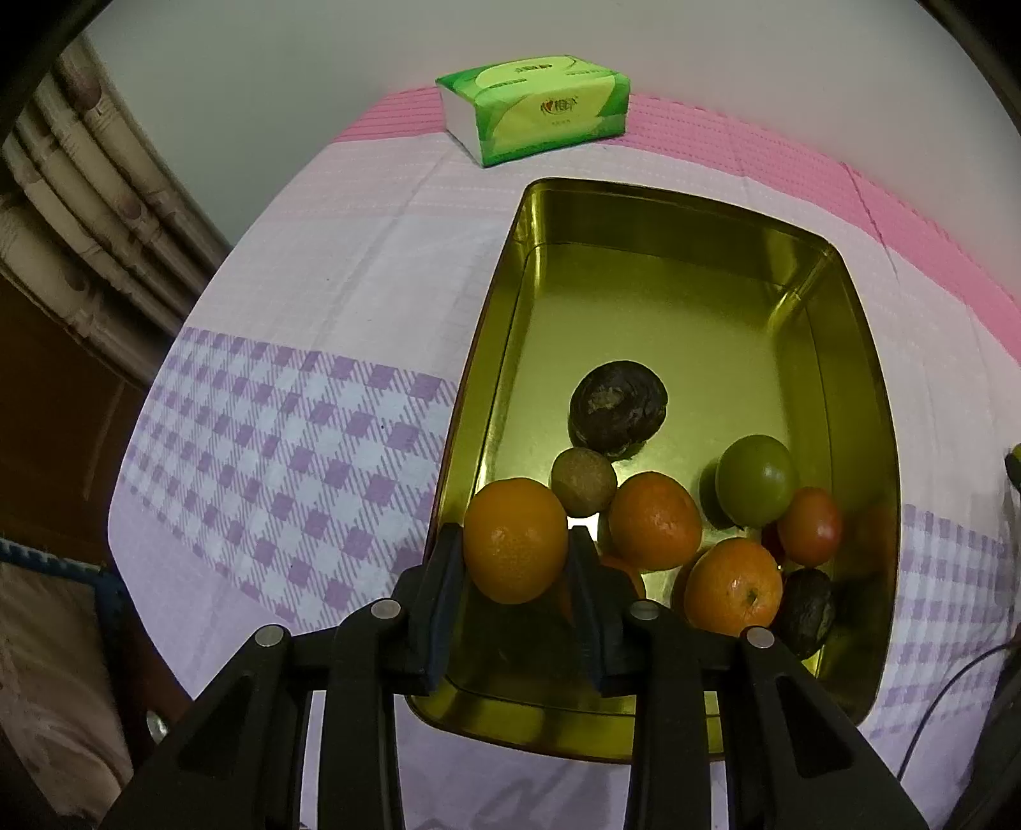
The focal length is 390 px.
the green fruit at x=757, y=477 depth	12.5 cm
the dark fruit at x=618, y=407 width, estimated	3.7 cm
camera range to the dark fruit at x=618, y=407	14.4 cm
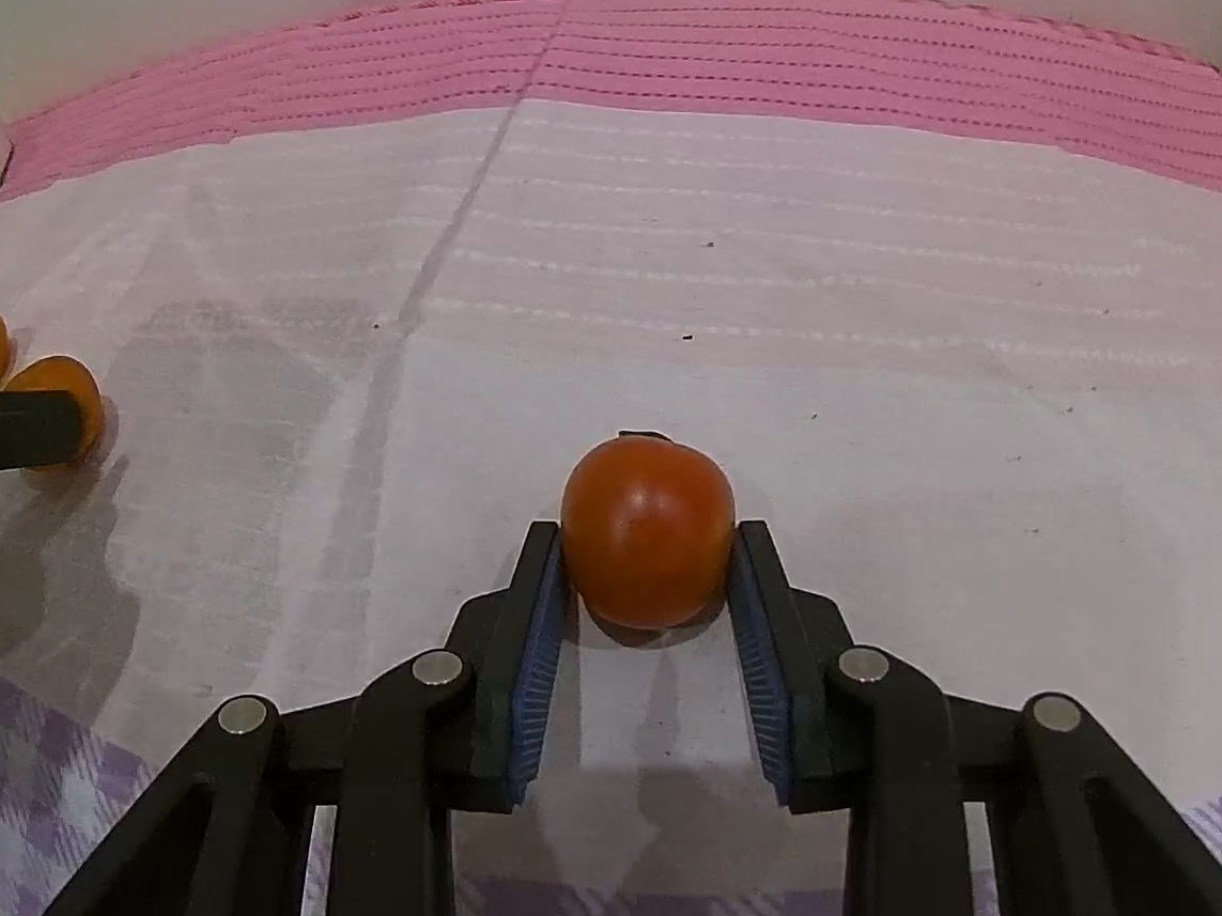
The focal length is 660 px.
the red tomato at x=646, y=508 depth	10.4 cm
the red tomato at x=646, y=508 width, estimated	2.8 cm
